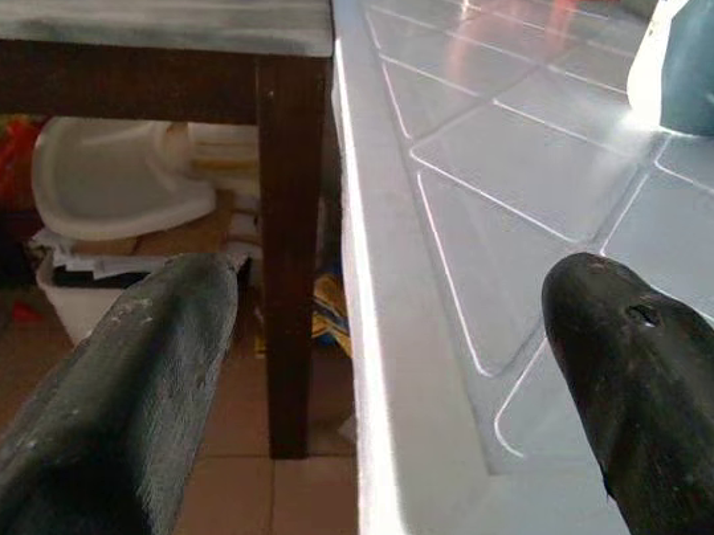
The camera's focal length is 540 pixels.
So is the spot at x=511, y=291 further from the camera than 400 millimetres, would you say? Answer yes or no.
no
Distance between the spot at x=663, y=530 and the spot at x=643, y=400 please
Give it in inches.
0.6 inches
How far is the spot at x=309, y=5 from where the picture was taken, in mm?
489 millimetres
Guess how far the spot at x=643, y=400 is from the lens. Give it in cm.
6.9 centimetres
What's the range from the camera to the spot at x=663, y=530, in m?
0.066 metres
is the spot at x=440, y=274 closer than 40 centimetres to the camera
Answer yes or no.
yes
